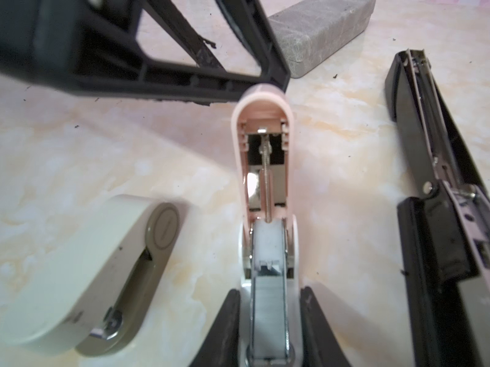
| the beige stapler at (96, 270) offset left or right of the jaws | left by 6.2 cm |
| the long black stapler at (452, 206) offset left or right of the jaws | right by 8.5 cm |
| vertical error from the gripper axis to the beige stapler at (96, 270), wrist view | up by 2.7 cm |
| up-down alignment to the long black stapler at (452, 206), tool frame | up by 3.7 cm |
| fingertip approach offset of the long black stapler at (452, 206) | 1.6 cm |
